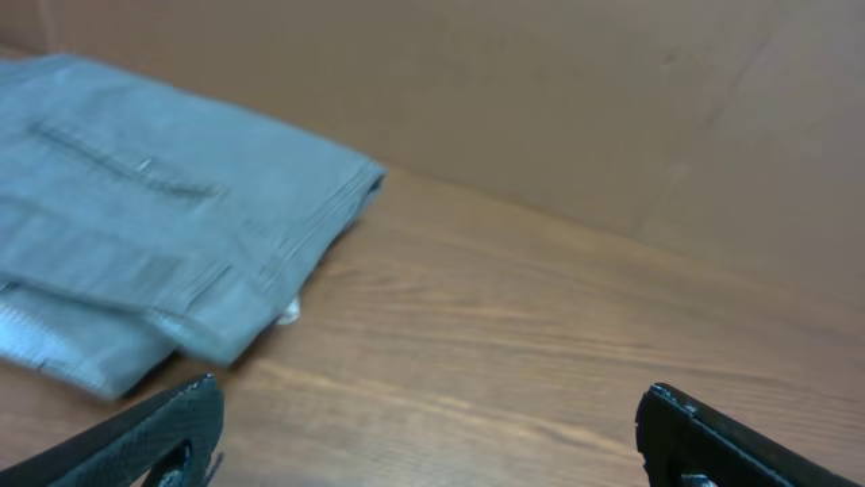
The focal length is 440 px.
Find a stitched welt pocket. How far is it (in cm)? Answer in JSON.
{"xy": [106, 153], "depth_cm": 29.6}
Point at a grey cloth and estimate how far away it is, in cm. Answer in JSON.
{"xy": [179, 202], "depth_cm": 28.5}
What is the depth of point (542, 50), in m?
0.517
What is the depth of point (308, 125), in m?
0.571
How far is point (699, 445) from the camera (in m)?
0.075
